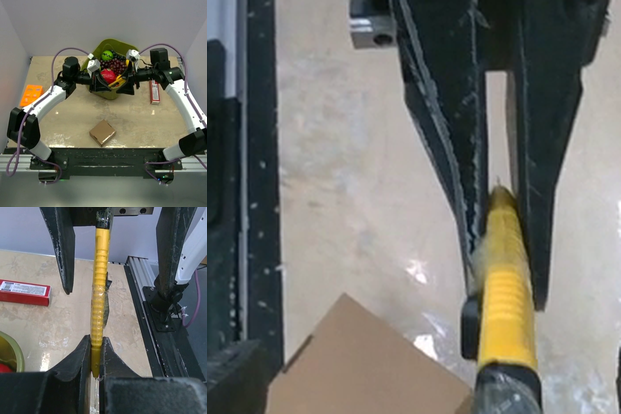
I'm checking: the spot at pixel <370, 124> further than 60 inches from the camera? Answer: No.
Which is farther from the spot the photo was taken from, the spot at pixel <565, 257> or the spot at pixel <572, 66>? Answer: The spot at pixel <565, 257>.
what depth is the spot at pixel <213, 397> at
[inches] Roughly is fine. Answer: 4 inches.
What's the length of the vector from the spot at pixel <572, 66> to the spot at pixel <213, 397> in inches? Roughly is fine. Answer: 4 inches.
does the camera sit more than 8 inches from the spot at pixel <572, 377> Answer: Yes.
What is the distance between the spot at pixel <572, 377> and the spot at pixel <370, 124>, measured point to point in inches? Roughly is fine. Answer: 11 inches.
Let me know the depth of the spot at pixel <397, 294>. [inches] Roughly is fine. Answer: 20 inches.
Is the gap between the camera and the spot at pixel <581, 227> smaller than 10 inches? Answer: No.
